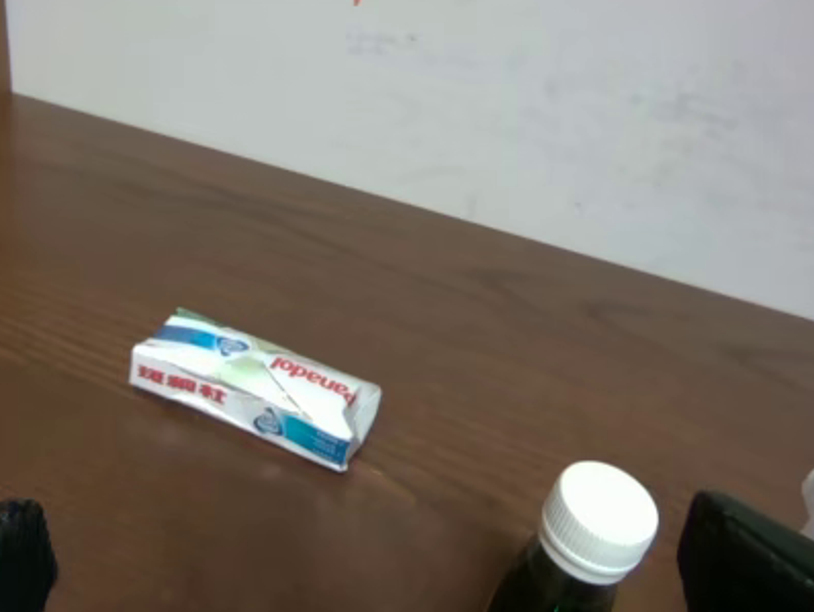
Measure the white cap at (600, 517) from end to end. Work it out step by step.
Real span: about 3.3 cm
Opposite edges: (572, 573), (623, 472)
Span in the image = sqrt((623 - 572)^2 + (573 - 472)^2) = 113 px
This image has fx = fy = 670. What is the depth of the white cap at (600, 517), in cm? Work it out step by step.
Depth = focal length * real span / span in the image = 670 * 3.3 / 113 = 19.6 cm
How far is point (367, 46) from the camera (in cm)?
56.2
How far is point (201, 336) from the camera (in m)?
0.343
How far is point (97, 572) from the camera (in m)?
0.263
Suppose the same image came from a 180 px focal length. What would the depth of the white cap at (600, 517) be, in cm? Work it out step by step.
Depth = focal length * real span / span in the image = 180 * 3.3 / 113 = 5.3 cm
